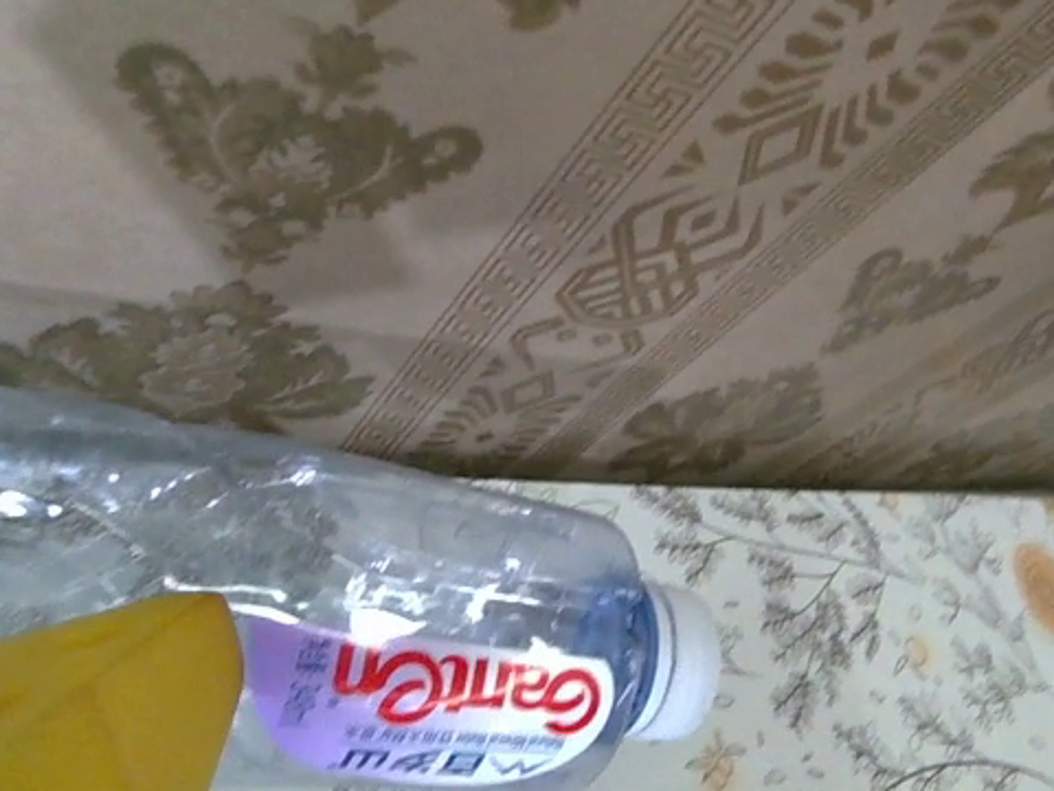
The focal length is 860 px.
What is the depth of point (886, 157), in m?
0.155
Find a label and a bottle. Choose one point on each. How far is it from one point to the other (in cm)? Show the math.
Label: pixel (411, 708), depth ≈ 13.6 cm
Bottle: pixel (75, 510), depth ≈ 16.0 cm
Difference in the image plane ≈ 7.5 cm
Depth difference = 16.0 - 13.6 = 2.4 cm
Straight-line distance = √(difference in the image plane² + depth difference²) = √(7.5² + 2.4²) = 7.9 cm
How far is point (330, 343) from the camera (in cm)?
16.5
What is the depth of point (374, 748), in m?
0.133
